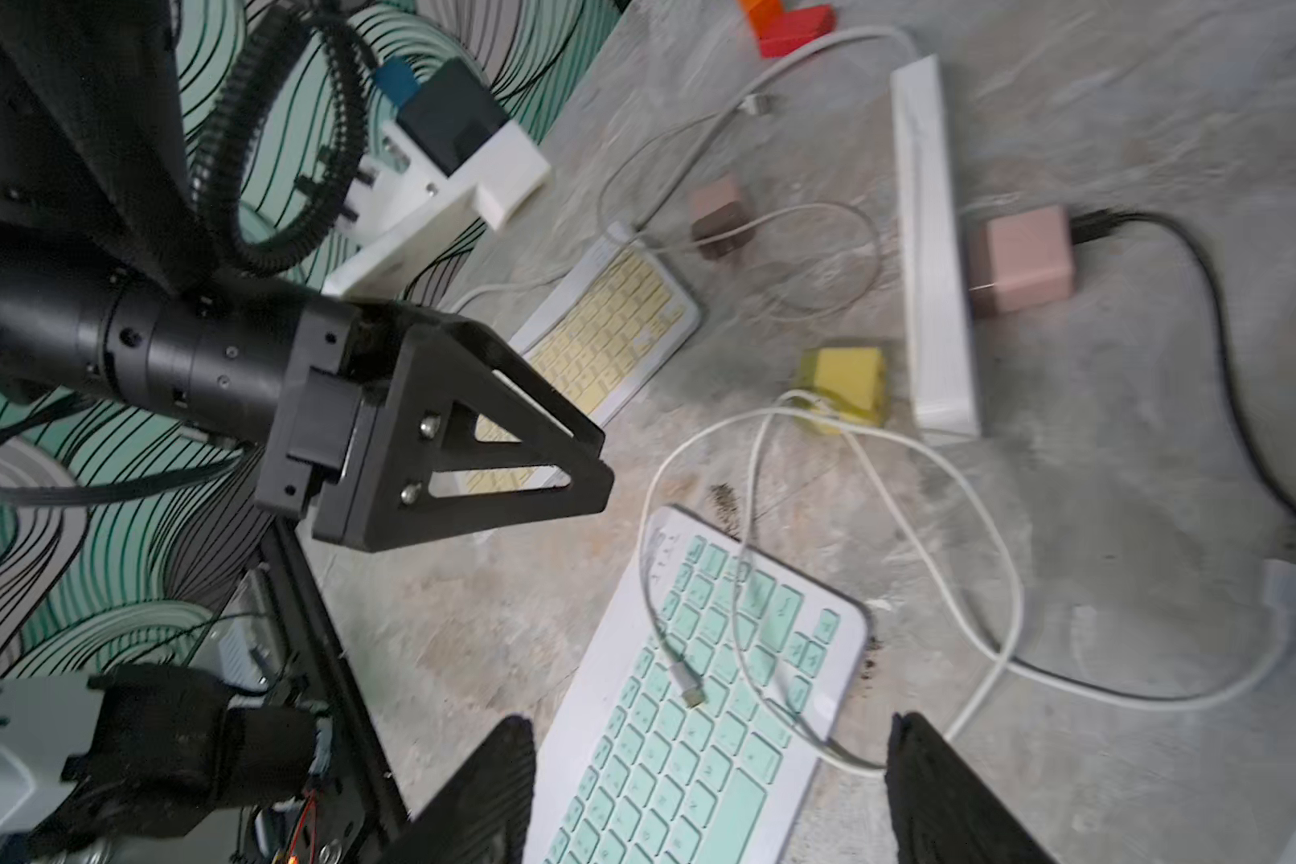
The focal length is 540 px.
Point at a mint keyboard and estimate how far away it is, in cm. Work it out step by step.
Location: (687, 774)
Opposite edges: (603, 719), (800, 798)
Apparent size = sqrt((800 - 603)**2 + (798 - 719)**2) = 212 px
Physical size ~ 11.5 cm
Depth = focal length * physical size / apparent size = 540 * 11.5 / 212 = 29.3 cm
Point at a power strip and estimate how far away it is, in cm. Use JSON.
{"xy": [939, 346], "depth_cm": 26.5}
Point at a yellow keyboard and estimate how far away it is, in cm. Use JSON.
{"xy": [623, 312], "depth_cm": 42.9}
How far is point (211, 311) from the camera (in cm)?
17.1
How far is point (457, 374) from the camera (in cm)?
17.0
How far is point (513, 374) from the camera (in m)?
0.207
